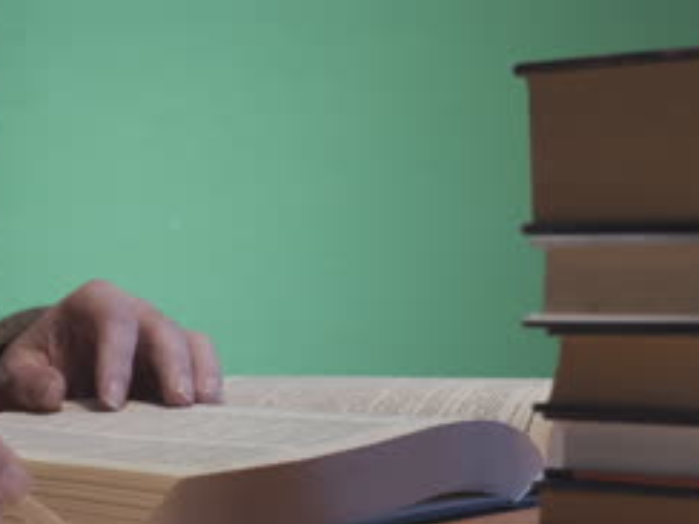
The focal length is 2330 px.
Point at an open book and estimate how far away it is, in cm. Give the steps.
Location: (270, 459)
Edge pixels: (7, 516), (540, 425)
Apparent span = √((540 - 7)² + (516 - 425)²) = 541 px
Actual span ≈ 19.5 cm
Distance = focal length × actual span / apparent span = 2330 × 19.5 / 541 = 84.0 cm
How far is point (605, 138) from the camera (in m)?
0.698
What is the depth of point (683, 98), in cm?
69.0
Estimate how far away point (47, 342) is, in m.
1.133
